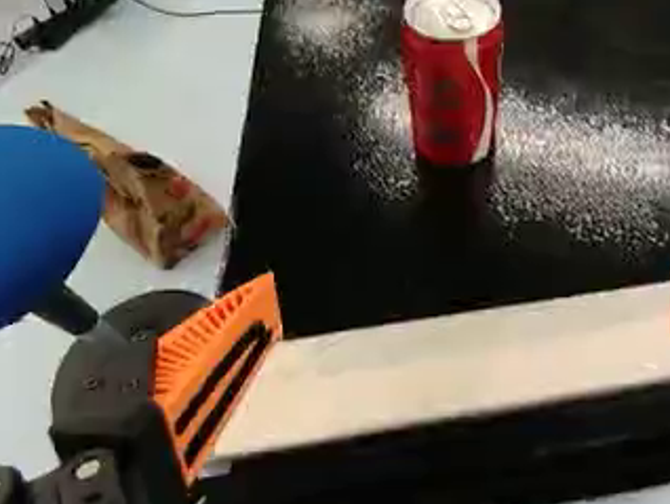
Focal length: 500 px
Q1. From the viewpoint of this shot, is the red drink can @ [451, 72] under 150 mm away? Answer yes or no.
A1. No.

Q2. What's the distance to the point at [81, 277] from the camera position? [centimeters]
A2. About 137.3 cm.

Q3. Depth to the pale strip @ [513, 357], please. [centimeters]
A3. About 25.4 cm.

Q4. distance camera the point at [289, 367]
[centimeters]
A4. About 28.1 cm.

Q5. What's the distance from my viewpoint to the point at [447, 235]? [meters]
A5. About 0.303 m.

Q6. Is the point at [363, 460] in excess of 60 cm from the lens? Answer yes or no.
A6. No.

